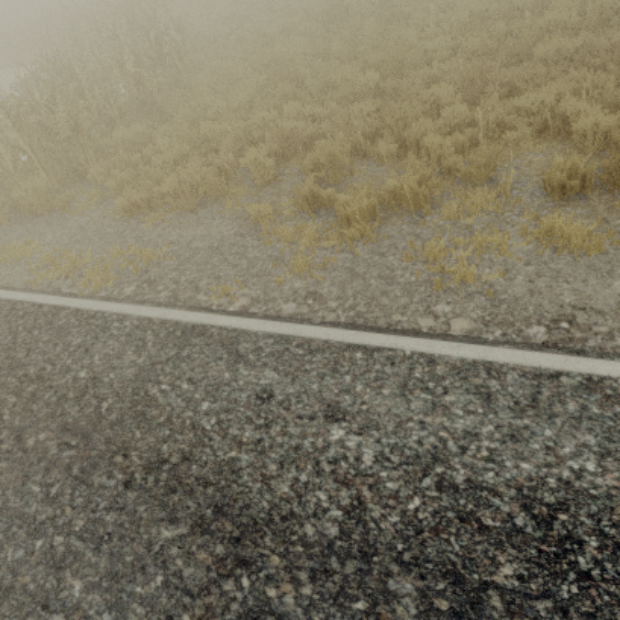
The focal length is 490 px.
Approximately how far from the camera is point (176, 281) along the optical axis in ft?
20.1

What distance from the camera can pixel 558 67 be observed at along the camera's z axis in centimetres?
793

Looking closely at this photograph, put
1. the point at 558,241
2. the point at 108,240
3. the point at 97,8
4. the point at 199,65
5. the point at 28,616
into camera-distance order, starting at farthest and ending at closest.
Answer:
the point at 97,8 > the point at 199,65 > the point at 108,240 > the point at 558,241 > the point at 28,616

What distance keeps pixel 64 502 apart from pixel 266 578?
5.99ft

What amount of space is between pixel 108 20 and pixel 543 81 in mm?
19122

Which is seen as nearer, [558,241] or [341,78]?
[558,241]

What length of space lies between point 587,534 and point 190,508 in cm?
254

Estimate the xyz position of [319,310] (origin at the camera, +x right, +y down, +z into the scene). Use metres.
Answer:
(0.07, -0.02, 5.15)

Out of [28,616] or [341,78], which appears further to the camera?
[341,78]

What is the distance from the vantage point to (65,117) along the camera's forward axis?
357 inches

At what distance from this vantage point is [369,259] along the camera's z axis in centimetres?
561

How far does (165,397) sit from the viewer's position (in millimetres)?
4471

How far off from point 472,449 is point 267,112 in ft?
23.6

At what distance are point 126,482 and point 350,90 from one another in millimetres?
7639

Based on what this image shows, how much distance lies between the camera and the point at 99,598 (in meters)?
3.28

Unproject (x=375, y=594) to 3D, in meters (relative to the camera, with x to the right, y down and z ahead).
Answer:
(0.36, 1.65, 3.03)

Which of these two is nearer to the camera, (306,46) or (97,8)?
(306,46)

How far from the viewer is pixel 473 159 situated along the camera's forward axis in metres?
5.95

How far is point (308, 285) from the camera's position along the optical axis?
552 centimetres

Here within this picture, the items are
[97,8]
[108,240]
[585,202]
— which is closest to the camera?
[585,202]

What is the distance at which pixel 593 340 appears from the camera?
167 inches

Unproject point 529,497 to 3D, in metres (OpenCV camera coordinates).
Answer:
(1.34, 1.15, 3.29)

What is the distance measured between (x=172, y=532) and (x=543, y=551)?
2374 millimetres
